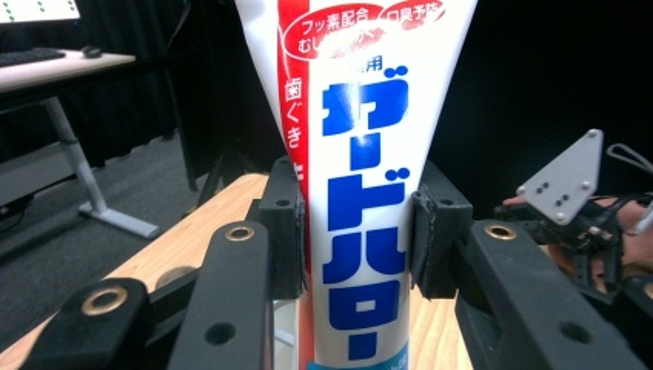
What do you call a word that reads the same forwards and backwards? A palindrome
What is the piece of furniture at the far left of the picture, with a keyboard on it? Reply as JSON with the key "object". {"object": "desk"}
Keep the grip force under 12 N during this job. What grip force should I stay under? 12 N
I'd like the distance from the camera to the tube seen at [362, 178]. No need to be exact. ~9 cm
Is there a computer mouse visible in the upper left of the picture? Yes, a dark one.
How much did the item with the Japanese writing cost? I can't tell its price from the photo.
